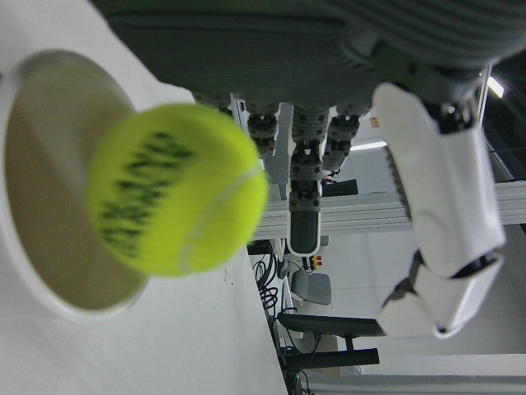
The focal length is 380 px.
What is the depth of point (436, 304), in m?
0.106
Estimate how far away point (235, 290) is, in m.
0.610
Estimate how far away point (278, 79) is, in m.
0.091
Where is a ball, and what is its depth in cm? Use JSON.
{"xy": [177, 185], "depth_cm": 12.2}
